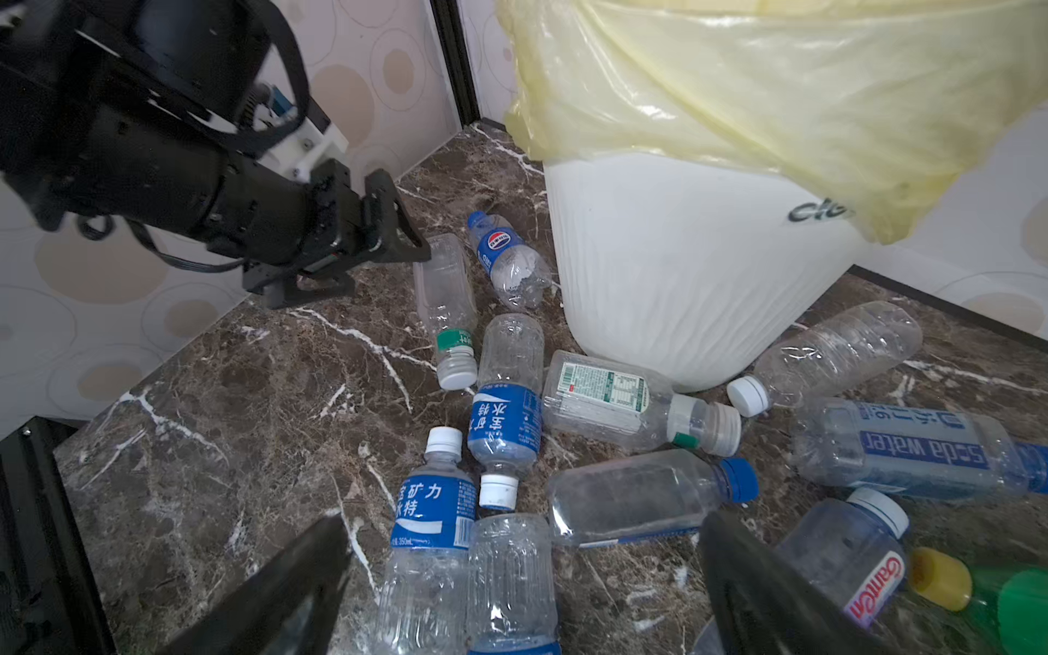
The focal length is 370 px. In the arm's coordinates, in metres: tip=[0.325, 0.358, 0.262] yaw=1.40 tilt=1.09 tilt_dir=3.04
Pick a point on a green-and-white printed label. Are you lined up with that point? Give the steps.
Green-and-white printed label: at (609, 397)
Where the gripper would land if lowered straight down: (559, 579)
Error right in the picture ≈ 0.051 m
Error up in the picture ≈ 0.115 m
Picture right, in the arm's axes = (cos(yaw), sin(yaw)) = (cos(1.40), sin(1.40)) = (0.170, 0.985)
Picture up, in the arm's axes = (-sin(yaw), cos(yaw)) = (-0.985, 0.170)
Move = error right × picture right + error up × picture up = 0.051 × (0.170, 0.985) + 0.115 × (-0.985, 0.170) = (-0.105, 0.070) m
Target = tip + move = (0.325, 0.358) + (-0.105, 0.070) = (0.220, 0.428) m
Length of the move = √((-0.105)² + 0.070²) = 0.126 m
Lined up (within 0.02 m)? 0.126 ≥ 0.02, so no
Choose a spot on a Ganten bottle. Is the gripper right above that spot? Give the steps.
Ganten bottle: at (850, 561)
Where the gripper would land if lowered straight down: (559, 579)
Error right in the picture ≈ 0.192 m
Error up in the picture ≈ 0.005 m
Picture right, in the arm's axes = (cos(yaw), sin(yaw)) = (cos(1.40), sin(1.40)) = (0.170, 0.985)
Picture up, in the arm's axes = (-sin(yaw), cos(yaw)) = (-0.985, 0.170)
Move = error right × picture right + error up × picture up = 0.192 × (0.170, 0.985) + 0.005 × (-0.985, 0.170) = (0.028, 0.190) m
Target = tip + move = (0.325, 0.358) + (0.028, 0.190) = (0.353, 0.548) m
Length of the move = √(0.028² + 0.190²) = 0.192 m
Lined up (within 0.02 m)? 0.192 ≥ 0.02, so no
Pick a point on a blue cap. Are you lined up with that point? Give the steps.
Blue cap: at (739, 480)
Where the gripper would land if lowered straight down: (559, 579)
Error right in the picture ≈ 0.143 m
Error up in the picture ≈ 0.056 m
Picture right, in the arm's axes = (cos(yaw), sin(yaw)) = (cos(1.40), sin(1.40)) = (0.170, 0.985)
Picture up, in the arm's axes = (-sin(yaw), cos(yaw)) = (-0.985, 0.170)
Move = error right × picture right + error up × picture up = 0.143 × (0.170, 0.985) + 0.056 × (-0.985, 0.170) = (-0.031, 0.150) m
Target = tip + move = (0.325, 0.358) + (-0.031, 0.150) = (0.294, 0.508) m
Length of the move = √((-0.031)² + 0.150²) = 0.153 m
Lined up (within 0.02 m)? 0.153 ≥ 0.02, so no
